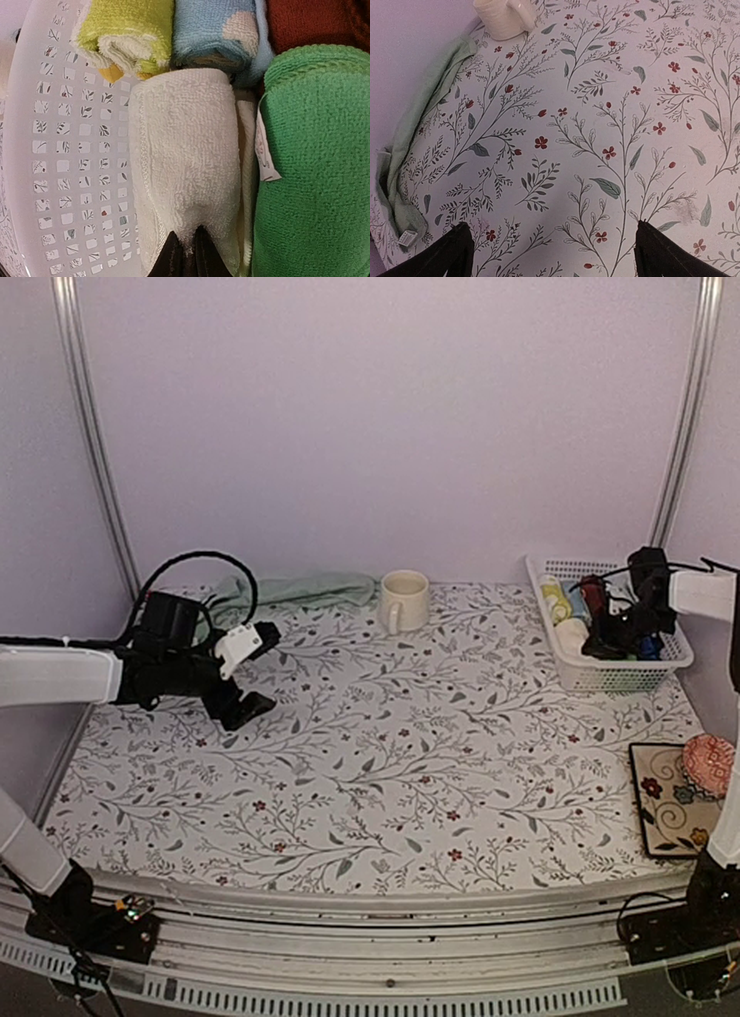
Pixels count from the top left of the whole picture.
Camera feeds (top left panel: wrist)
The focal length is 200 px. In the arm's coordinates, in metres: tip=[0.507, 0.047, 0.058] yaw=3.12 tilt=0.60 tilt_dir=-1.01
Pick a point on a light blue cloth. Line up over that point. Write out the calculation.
Light blue cloth: at (214, 29)
Going straight down, the gripper lands at: (188, 237)
Error right in the picture ≈ 0.020 m
Error up in the picture ≈ 0.098 m
Picture right, in the arm's axes = (cos(yaw), sin(yaw)) = (cos(3.12), sin(3.12)) = (-1.000, 0.022)
Picture up, in the arm's axes = (-sin(yaw), cos(yaw)) = (-0.022, -1.000)
Move = error right × picture right + error up × picture up = 0.020 × (-1.000, 0.022) + 0.098 × (-0.022, -1.000) = (-0.022, -0.098) m
Goal = tip + move = (0.507, 0.047) + (-0.022, -0.098) = (0.485, -0.051) m
Length of the move = √((-0.022)² + (-0.098)²) = 0.100 m
Already lined up (within 0.02 m)? 0.100 ≥ 0.02, so no
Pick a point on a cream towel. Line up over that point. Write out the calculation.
Cream towel: at (185, 161)
Going straight down, the gripper lands at: (188, 237)
Error right in the picture ≈ 0.004 m
Error up in the picture ≈ 0.041 m
Picture right, in the arm's axes = (cos(yaw), sin(yaw)) = (cos(3.12), sin(3.12)) = (-1.000, 0.022)
Picture up, in the arm's axes = (-sin(yaw), cos(yaw)) = (-0.022, -1.000)
Move = error right × picture right + error up × picture up = 0.004 × (-1.000, 0.022) + 0.041 × (-0.022, -1.000) = (-0.005, -0.041) m
Goal = tip + move = (0.507, 0.047) + (-0.005, -0.041) = (0.502, 0.006) m
Length of the move = √((-0.005)² + (-0.041)²) = 0.041 m
Already lined up (within 0.02 m)? 0.041 ≥ 0.02, so no
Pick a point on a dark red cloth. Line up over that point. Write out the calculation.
Dark red cloth: at (312, 23)
Going straight down, the gripper lands at: (188, 237)
Error right in the picture ≈ 0.064 m
Error up in the picture ≈ 0.097 m
Picture right, in the arm's axes = (cos(yaw), sin(yaw)) = (cos(3.12), sin(3.12)) = (-1.000, 0.022)
Picture up, in the arm's axes = (-sin(yaw), cos(yaw)) = (-0.022, -1.000)
Move = error right × picture right + error up × picture up = 0.064 × (-1.000, 0.022) + 0.097 × (-0.022, -1.000) = (-0.066, -0.096) m
Goal = tip + move = (0.507, 0.047) + (-0.066, -0.096) = (0.441, -0.049) m
Length of the move = √((-0.066)² + (-0.096)²) = 0.116 m
Already lined up (within 0.02 m)? 0.116 ≥ 0.02, so no
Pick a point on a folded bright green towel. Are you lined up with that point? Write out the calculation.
Folded bright green towel: at (317, 173)
Going straight down, the gripper lands at: (188, 237)
Error right in the picture ≈ 0.053 m
Error up in the picture ≈ 0.038 m
Picture right, in the arm's axes = (cos(yaw), sin(yaw)) = (cos(3.12), sin(3.12)) = (-1.000, 0.022)
Picture up, in the arm's axes = (-sin(yaw), cos(yaw)) = (-0.022, -1.000)
Move = error right × picture right + error up × picture up = 0.053 × (-1.000, 0.022) + 0.038 × (-0.022, -1.000) = (-0.054, -0.037) m
Goal = tip + move = (0.507, 0.047) + (-0.054, -0.037) = (0.453, 0.010) m
Length of the move = √((-0.054)² + (-0.037)²) = 0.065 m
Lined up (within 0.02 m)? 0.065 ≥ 0.02, so no
